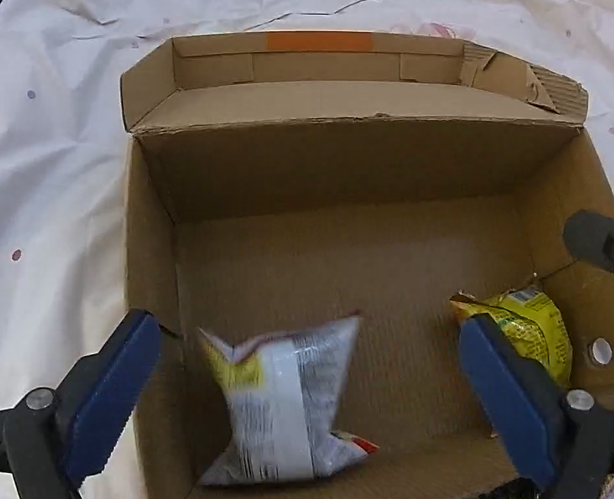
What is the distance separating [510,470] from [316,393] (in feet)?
0.341

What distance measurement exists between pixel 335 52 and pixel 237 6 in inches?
12.30

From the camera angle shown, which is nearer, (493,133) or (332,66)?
(493,133)

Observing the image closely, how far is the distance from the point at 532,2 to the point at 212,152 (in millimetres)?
674

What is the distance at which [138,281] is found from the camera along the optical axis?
0.529ft

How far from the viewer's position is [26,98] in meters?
0.302

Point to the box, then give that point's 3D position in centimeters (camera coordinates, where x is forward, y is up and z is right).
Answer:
(151, 297), at (17.9, -2.4, -7.3)

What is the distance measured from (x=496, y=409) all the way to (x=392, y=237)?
0.201 meters

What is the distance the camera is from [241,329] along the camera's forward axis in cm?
24.7

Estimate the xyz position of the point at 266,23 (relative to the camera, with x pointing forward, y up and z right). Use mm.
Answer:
(482, 307, -56)

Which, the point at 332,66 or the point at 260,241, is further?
the point at 332,66

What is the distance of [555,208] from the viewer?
254 millimetres

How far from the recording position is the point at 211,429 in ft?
0.722

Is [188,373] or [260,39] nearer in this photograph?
[188,373]

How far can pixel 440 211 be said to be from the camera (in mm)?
291

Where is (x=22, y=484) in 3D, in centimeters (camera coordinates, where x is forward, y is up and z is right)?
(4.8, -4.3, -4.9)

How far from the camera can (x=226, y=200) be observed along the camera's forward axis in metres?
0.244

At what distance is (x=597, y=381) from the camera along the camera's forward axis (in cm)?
21.8
